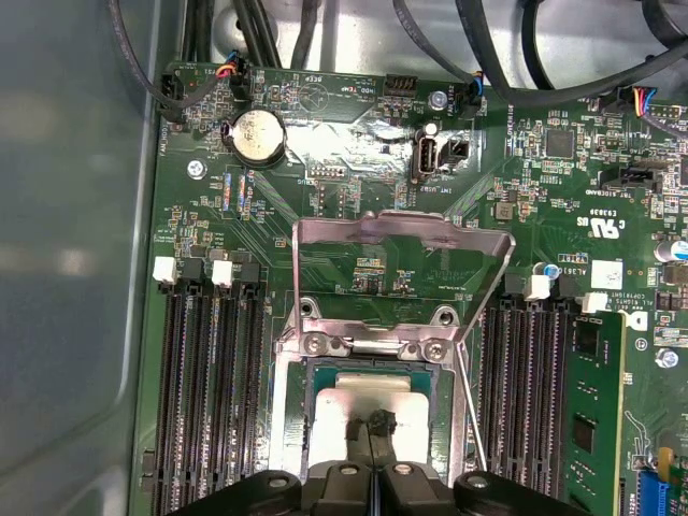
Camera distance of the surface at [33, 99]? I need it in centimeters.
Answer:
10.3cm
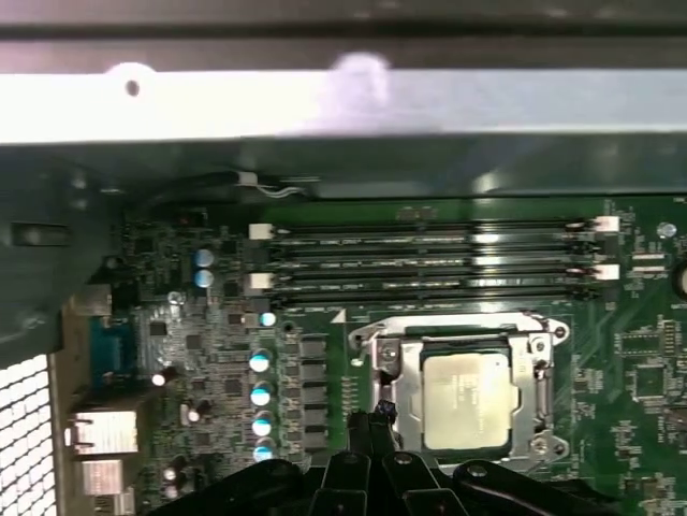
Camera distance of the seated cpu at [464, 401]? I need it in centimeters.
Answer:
19.1cm
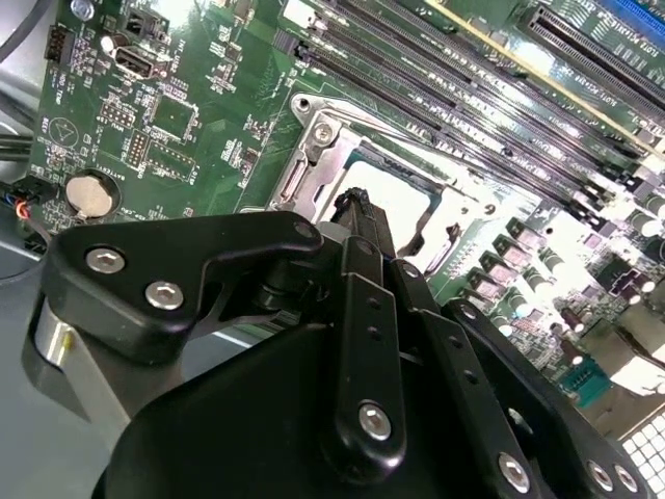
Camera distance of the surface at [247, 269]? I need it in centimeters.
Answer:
10.3cm
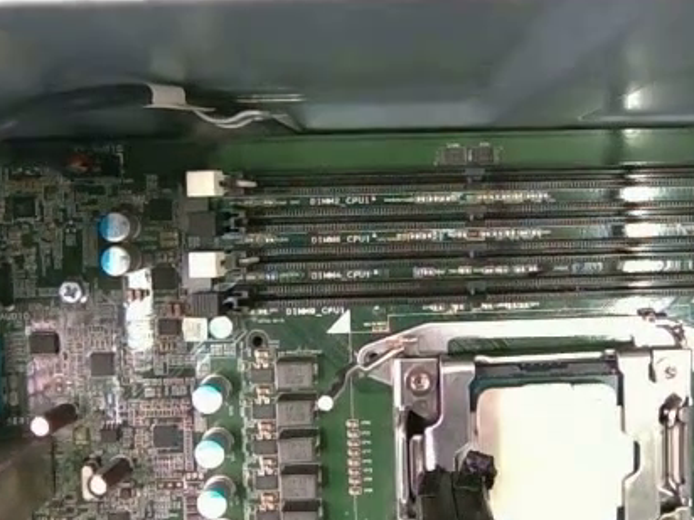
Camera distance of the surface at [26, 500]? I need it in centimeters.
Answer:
18.5cm
